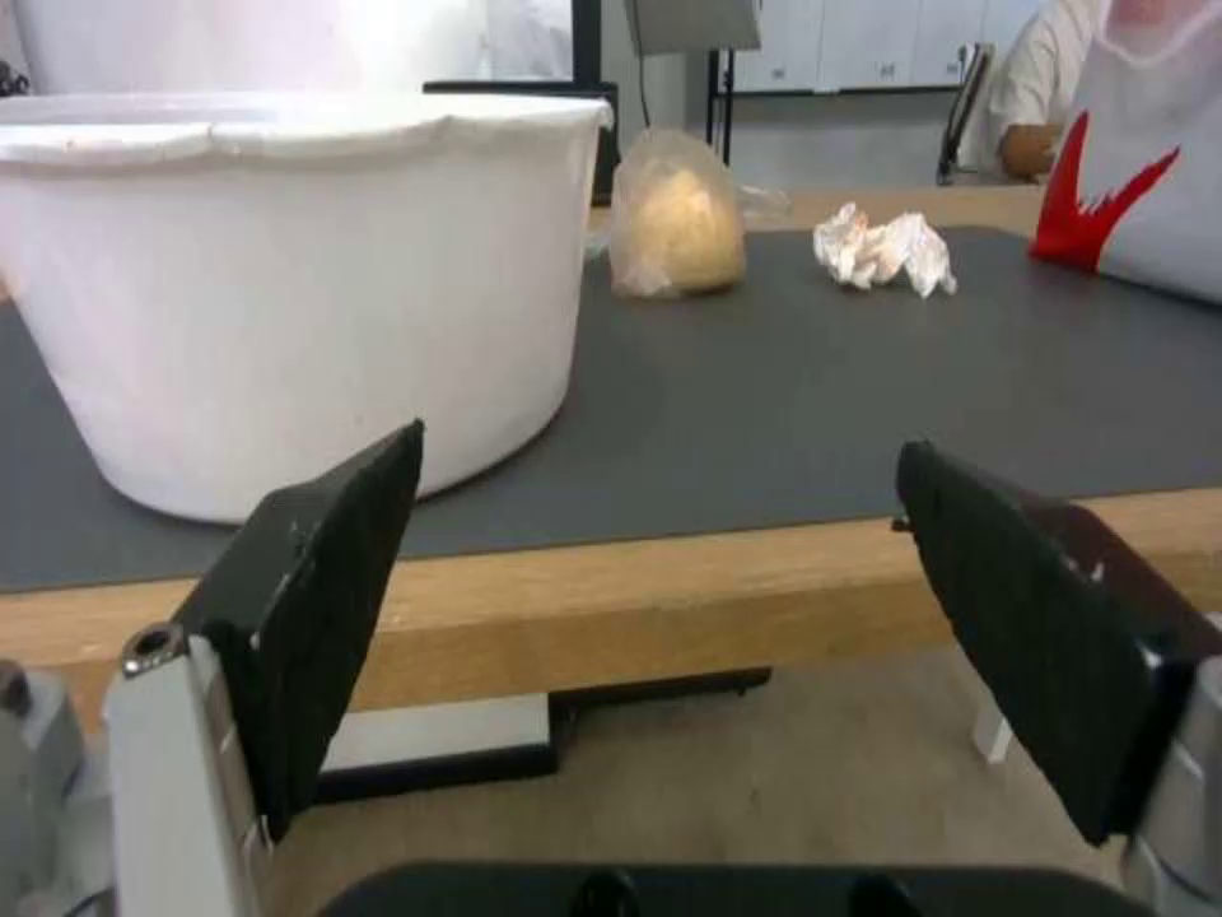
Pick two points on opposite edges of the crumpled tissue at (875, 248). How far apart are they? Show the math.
Physical size ≈ 8.9 cm
Edge pixels: (812, 240), (950, 258)
Size in pixels = √((950 − 812)² + (258 − 240)²) = 139 px
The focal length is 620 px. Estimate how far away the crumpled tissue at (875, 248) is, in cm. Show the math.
Distance from the camera = focal length × physical size ÷ size in pixels = 620 × 8.9 ÷ 139 = 39.7 cm
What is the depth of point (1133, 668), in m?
0.072
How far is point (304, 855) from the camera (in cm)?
99.4
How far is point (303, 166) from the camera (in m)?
0.154
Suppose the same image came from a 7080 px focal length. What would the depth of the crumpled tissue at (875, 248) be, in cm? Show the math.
Distance from the camera = focal length × physical size ÷ size in pixels = 7080 × 8.9 ÷ 139 = 453.3 cm
